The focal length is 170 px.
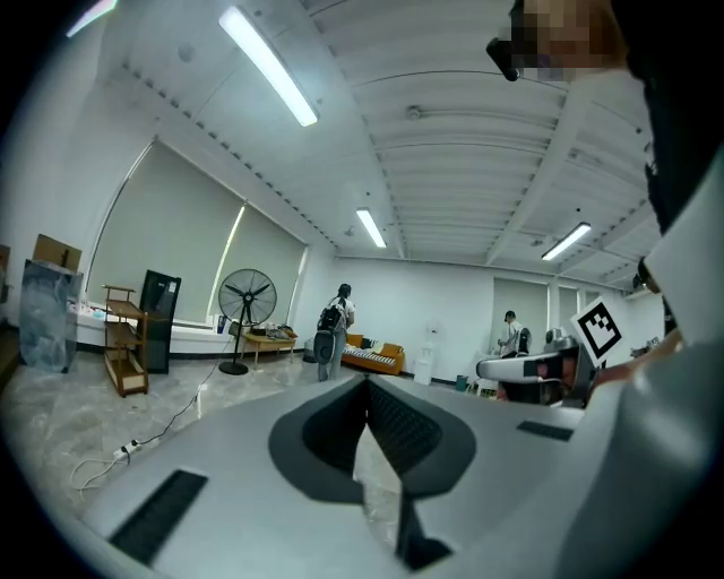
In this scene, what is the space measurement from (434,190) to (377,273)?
2.499m

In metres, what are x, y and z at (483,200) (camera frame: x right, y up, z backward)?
(1.659, 1.257, -1.867)

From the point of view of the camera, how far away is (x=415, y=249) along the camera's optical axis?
12.476ft

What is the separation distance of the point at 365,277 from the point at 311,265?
137.9 centimetres

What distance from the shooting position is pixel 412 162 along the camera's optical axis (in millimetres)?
1637

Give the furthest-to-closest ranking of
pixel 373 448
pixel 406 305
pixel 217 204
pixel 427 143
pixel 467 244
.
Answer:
pixel 406 305 → pixel 467 244 → pixel 217 204 → pixel 427 143 → pixel 373 448

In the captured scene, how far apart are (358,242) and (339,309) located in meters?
2.284

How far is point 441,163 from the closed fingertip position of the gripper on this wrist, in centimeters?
225.8

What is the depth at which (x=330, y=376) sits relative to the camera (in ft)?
7.731

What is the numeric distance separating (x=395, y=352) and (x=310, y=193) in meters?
3.421

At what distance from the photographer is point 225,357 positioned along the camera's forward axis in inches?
85.29

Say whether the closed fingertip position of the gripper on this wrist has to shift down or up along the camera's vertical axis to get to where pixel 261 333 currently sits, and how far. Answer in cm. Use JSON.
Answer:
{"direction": "down", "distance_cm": 63.4}

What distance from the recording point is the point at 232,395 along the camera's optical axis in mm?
1367

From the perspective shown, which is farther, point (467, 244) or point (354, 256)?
point (354, 256)

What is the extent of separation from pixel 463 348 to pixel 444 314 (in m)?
0.837

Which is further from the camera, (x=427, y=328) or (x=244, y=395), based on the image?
(x=427, y=328)

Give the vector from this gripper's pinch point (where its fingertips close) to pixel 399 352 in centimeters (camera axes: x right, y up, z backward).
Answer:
(79.8, -121.1, -334.0)

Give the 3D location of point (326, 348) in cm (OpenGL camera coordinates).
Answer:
(-48.1, -76.7, -223.0)

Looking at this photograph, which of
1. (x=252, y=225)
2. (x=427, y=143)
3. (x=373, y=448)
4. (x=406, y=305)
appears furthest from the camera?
(x=406, y=305)

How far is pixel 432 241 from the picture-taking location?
129.62 inches

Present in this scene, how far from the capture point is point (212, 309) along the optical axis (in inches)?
82.81

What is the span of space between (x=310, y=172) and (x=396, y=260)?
9.126 ft

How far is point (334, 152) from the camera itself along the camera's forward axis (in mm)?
1675

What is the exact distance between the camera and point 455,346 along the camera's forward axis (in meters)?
3.264

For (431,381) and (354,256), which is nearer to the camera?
(431,381)

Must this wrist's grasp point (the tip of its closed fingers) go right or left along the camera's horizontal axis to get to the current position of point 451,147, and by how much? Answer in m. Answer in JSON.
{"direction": "right", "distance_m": 0.912}

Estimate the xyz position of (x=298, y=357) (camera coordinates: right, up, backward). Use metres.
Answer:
(-1.356, -1.394, -3.381)
